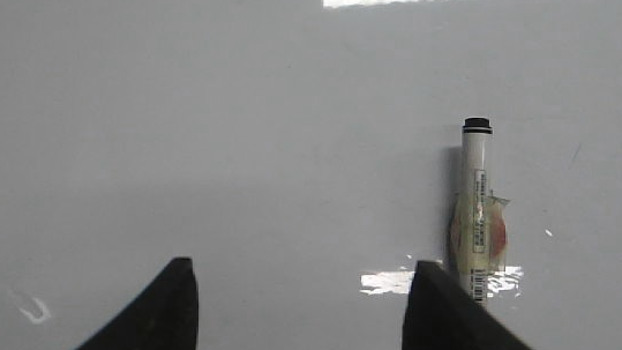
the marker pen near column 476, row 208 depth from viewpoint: 30.7cm
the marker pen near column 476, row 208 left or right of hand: right
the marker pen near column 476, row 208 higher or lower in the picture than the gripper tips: higher
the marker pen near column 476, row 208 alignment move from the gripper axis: right by 9.6cm; down by 7.2cm
